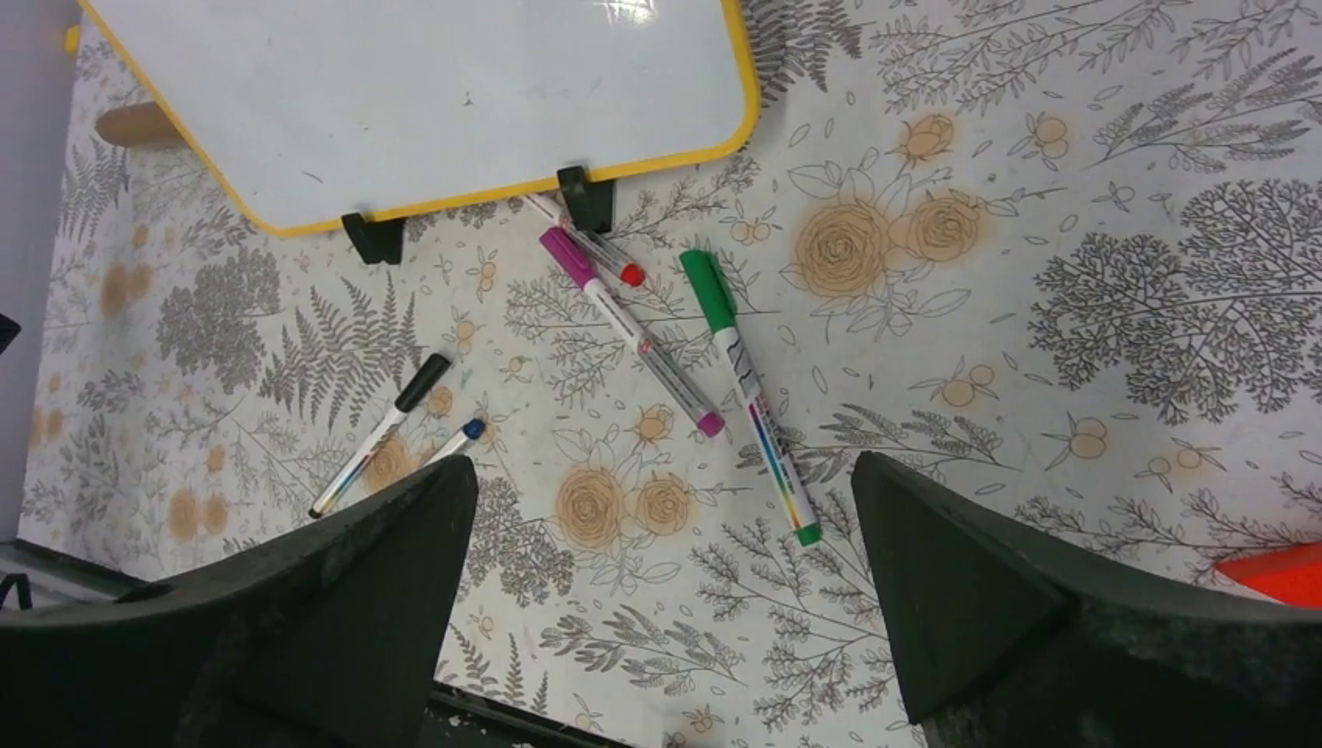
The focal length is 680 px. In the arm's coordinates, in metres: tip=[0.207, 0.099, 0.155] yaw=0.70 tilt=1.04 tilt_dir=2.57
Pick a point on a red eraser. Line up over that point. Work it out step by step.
Red eraser: at (1282, 572)
Where the gripper would land: (834, 454)
Offset right in the picture ~ 0.142 m
Offset up in the picture ~ -0.037 m
Picture right, in the arm's axes = (cos(yaw), sin(yaw)) = (cos(0.70), sin(0.70)) = (0.765, 0.644)
Picture up, in the arm's axes = (-sin(yaw), cos(yaw)) = (-0.644, 0.765)
Move = offset right * picture right + offset up * picture up = 0.142 * (0.765, 0.644) + (-0.037) * (-0.644, 0.765) = (0.132, 0.063) m
Goal = tip + move = (0.207, 0.099) + (0.132, 0.063) = (0.339, 0.162) m
Distance to move = sqrt(0.132**2 + 0.063**2) = 0.146 m
Lined up to begin with (within 0.02 m)? 0.146 >= 0.02, so no
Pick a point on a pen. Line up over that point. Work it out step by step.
Pen: at (608, 256)
Where the gripper would land: (834, 454)
Offset right in the picture ~ -0.108 m
Offset up in the picture ~ 0.098 m
Picture right, in the arm's axes = (cos(yaw), sin(yaw)) = (cos(0.70), sin(0.70)) = (0.765, 0.644)
Picture up, in the arm's axes = (-sin(yaw), cos(yaw)) = (-0.644, 0.765)
Move = offset right * picture right + offset up * picture up = -0.108 * (0.765, 0.644) + 0.098 * (-0.644, 0.765) = (-0.146, 0.005) m
Goal = tip + move = (0.207, 0.099) + (-0.146, 0.005) = (0.061, 0.104) m
Distance to move = sqrt((-0.146)**2 + 0.005**2) = 0.146 m
Lined up to begin with (within 0.02 m)? 0.146 >= 0.02, so no
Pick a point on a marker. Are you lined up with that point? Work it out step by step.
Marker: at (557, 242)
Where the gripper would land: (834, 454)
Offset right in the picture ~ -0.135 m
Offset up in the picture ~ 0.107 m
Picture right, in the arm's axes = (cos(yaw), sin(yaw)) = (cos(0.70), sin(0.70)) = (0.765, 0.644)
Picture up, in the arm's axes = (-sin(yaw), cos(yaw)) = (-0.644, 0.765)
Move = offset right * picture right + offset up * picture up = -0.135 * (0.765, 0.644) + 0.107 * (-0.644, 0.765) = (-0.172, -0.005) m
Goal = tip + move = (0.207, 0.099) + (-0.172, -0.005) = (0.035, 0.094) m
Distance to move = sqrt((-0.172)**2 + (-0.005)**2) = 0.172 m
Lined up (within 0.02 m)? 0.172 >= 0.02, so no
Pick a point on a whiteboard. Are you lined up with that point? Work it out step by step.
Whiteboard: at (382, 109)
Where the gripper would land: (834, 454)
Offset right in the picture ~ -0.198 m
Offset up in the picture ~ 0.168 m
Picture right, in the arm's axes = (cos(yaw), sin(yaw)) = (cos(0.70), sin(0.70)) = (0.765, 0.644)
Picture up, in the arm's axes = (-sin(yaw), cos(yaw)) = (-0.644, 0.765)
Move = offset right * picture right + offset up * picture up = -0.198 * (0.765, 0.644) + 0.168 * (-0.644, 0.765) = (-0.260, 0.001) m
Goal = tip + move = (0.207, 0.099) + (-0.260, 0.001) = (-0.053, 0.100) m
Distance to move = sqrt((-0.260)**2 + 0.001**2) = 0.260 m
Lined up (within 0.02 m)? 0.260 >= 0.02, so no
